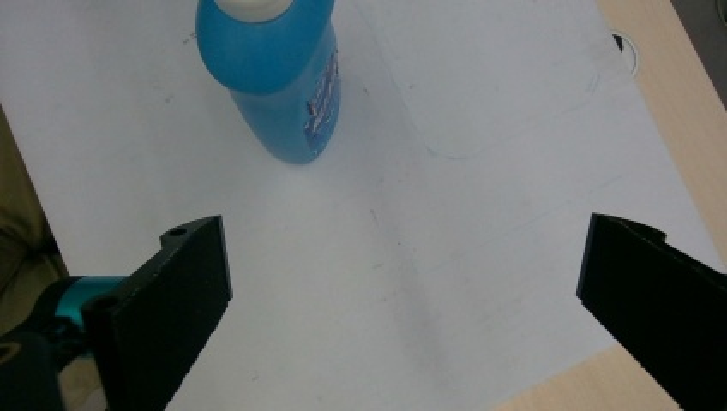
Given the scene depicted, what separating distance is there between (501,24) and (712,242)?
268 mm

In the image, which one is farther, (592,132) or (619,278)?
(592,132)

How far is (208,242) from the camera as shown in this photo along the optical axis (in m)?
0.089

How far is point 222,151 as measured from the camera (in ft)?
1.000

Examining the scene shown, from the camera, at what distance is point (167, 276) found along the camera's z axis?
0.072 m

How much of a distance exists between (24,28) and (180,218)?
203 millimetres

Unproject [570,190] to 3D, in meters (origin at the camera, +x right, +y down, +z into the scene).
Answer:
(0.180, -0.012, 0.322)

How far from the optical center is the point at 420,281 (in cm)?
30.7

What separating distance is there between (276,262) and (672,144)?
37.5cm

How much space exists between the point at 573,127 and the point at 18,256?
0.626 meters

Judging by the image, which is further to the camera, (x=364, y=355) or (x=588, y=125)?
(x=588, y=125)

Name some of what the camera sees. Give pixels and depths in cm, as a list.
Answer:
- bottle (276,81): 15.2 cm

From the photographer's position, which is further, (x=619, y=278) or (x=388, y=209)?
(x=388, y=209)

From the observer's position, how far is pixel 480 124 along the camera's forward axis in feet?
1.054

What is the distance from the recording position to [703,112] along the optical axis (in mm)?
351

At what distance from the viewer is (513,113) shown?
32.4 cm

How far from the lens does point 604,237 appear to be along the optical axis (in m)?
0.088

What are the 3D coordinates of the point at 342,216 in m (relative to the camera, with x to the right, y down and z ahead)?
(-0.017, 0.009, 0.307)
